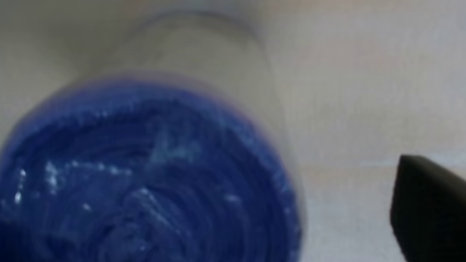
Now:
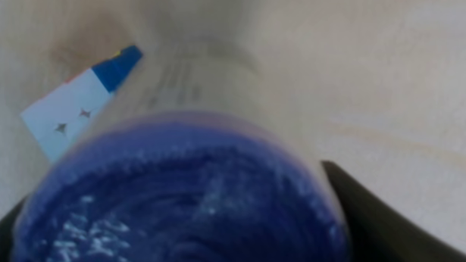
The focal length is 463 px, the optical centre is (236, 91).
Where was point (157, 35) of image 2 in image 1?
out of view
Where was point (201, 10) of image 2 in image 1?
out of view
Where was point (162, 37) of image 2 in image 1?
out of view
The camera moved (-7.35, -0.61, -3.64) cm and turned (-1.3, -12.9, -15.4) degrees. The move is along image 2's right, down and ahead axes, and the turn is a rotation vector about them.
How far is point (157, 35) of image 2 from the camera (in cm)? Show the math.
In image 1: out of view, so can't triangulate
Depth by eye ≈ 30.0 cm
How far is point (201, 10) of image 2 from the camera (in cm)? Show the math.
In image 1: out of view, so can't triangulate
Depth by eye ≈ 28.6 cm
